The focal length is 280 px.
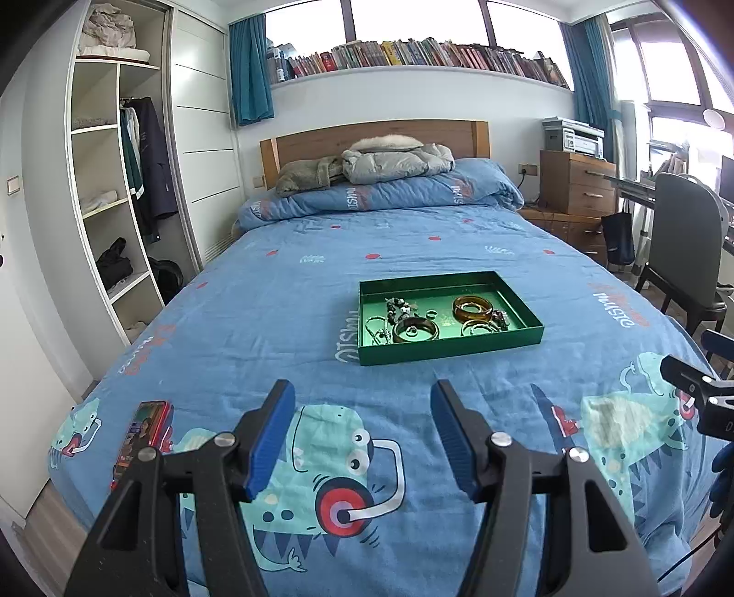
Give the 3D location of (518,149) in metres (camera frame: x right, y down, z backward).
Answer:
(1.127, -1.161, -1.580)

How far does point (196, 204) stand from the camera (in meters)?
1.306

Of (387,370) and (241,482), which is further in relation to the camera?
(387,370)

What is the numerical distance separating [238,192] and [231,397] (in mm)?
1855

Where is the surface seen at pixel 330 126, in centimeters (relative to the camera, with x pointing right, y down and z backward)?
(-22.4, -123.8, -160.7)

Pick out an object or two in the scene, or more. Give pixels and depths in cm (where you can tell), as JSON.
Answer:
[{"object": "amber bangle", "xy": [473, 308]}, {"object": "dark bangle", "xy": [415, 329]}, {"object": "shallow green tray", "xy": [452, 346], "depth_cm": 39.2}, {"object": "open wardrobe", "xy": [114, 193]}, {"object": "dark chair", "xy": [683, 256]}, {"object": "red case", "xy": [143, 429], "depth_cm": 32.1}]

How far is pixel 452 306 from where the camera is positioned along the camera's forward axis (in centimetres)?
52.1

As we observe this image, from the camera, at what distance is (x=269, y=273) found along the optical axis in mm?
781

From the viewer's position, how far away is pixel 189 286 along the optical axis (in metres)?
0.832

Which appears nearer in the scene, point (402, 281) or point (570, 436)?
point (570, 436)

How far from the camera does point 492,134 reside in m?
1.551

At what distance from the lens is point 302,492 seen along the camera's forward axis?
256 mm

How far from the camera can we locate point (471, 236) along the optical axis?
90.2cm

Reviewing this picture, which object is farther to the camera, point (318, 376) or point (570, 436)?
point (318, 376)

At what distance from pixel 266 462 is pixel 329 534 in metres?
0.221

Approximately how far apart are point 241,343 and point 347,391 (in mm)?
244

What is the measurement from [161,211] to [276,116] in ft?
3.511

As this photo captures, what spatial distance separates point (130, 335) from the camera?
1.088 m
